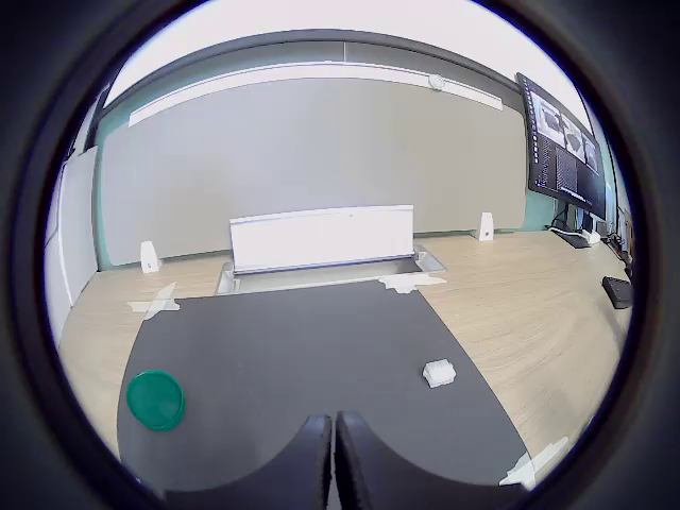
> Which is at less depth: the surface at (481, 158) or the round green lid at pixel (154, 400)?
The round green lid at pixel (154, 400).
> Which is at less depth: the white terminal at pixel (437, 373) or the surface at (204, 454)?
The surface at (204, 454).
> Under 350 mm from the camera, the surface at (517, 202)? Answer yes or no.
No.
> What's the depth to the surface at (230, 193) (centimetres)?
Roughly 45.1 cm.
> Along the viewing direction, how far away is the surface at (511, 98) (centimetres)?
Roughly 45.2 cm.
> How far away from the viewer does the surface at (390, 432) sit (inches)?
Roughly 7.8 in.
